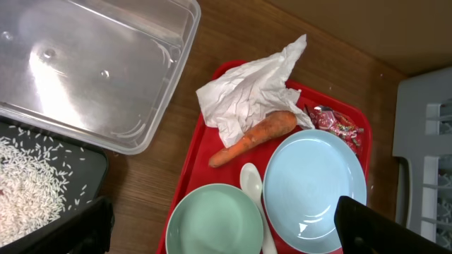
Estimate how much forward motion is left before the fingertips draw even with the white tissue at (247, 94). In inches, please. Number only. 9.9
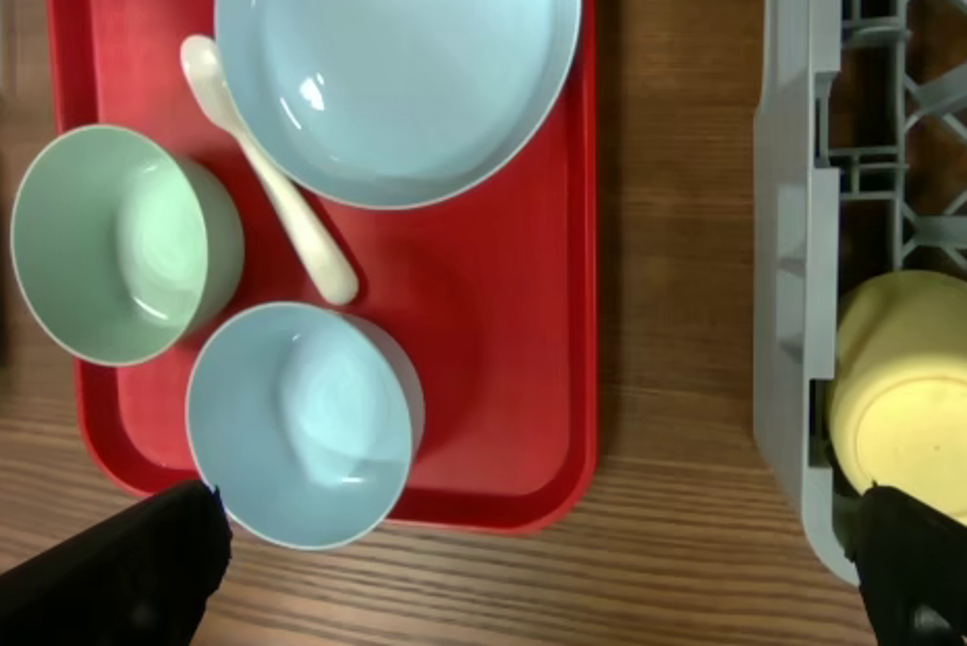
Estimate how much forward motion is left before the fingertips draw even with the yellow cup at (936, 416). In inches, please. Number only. 3.5
